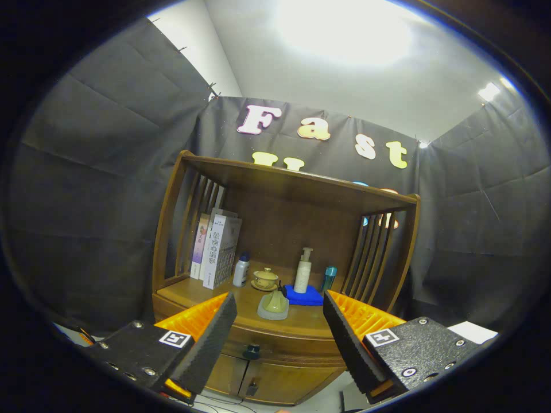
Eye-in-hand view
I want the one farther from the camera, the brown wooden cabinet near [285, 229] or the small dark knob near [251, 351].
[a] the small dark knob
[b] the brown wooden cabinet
[b] the brown wooden cabinet
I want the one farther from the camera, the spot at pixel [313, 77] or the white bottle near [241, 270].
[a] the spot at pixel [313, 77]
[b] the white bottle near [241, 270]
[a] the spot at pixel [313, 77]
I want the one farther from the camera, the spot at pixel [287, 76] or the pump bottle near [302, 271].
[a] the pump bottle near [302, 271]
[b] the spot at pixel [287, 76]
[b] the spot at pixel [287, 76]
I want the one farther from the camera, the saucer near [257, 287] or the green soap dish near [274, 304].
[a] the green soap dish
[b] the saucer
[b] the saucer
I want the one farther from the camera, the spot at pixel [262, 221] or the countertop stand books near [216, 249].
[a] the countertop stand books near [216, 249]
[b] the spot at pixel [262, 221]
[b] the spot at pixel [262, 221]
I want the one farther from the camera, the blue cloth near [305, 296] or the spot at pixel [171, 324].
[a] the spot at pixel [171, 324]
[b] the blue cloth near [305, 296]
[b] the blue cloth near [305, 296]
